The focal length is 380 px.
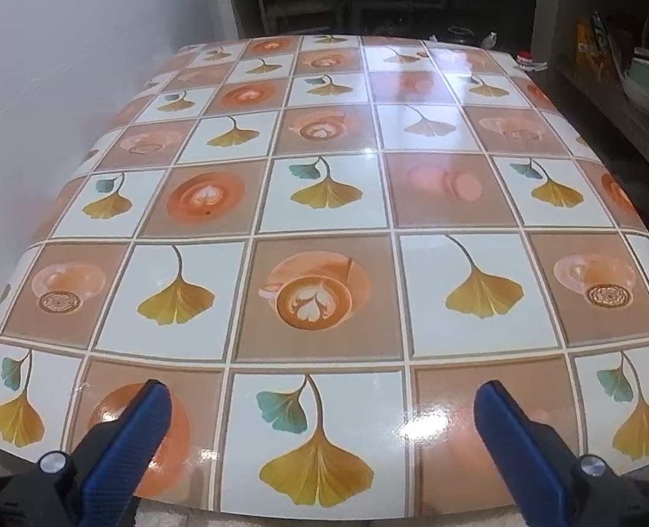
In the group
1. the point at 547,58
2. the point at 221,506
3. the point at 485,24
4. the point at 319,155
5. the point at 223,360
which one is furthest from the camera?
the point at 485,24

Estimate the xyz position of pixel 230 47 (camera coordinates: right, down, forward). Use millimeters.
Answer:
(-168, -397, 588)

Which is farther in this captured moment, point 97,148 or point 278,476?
point 97,148

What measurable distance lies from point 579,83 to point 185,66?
39.13 inches

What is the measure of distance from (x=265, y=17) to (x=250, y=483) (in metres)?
1.71

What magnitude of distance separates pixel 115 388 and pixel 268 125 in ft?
0.95

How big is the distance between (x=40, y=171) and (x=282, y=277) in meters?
0.34

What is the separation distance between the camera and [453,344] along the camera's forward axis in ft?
0.65

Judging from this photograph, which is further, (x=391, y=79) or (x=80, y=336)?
(x=391, y=79)

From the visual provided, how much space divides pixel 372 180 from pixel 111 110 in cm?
44.8

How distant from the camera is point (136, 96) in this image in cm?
48.6

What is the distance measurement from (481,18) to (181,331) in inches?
63.15

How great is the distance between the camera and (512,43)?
1.12m

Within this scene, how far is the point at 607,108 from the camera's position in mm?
696

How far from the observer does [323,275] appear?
0.24 m

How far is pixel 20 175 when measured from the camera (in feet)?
0.99

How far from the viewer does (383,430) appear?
0.17 metres

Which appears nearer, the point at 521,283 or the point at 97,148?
the point at 521,283

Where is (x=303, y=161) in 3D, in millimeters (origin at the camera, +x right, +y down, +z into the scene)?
(-18, -90, 323)

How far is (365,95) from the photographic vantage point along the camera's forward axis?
404mm

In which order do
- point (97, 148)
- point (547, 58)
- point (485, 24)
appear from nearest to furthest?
point (97, 148)
point (547, 58)
point (485, 24)

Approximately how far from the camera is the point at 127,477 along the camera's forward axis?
7.5cm

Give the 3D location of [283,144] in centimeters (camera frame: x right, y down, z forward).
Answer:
(-3.8, -11.3, 34.4)
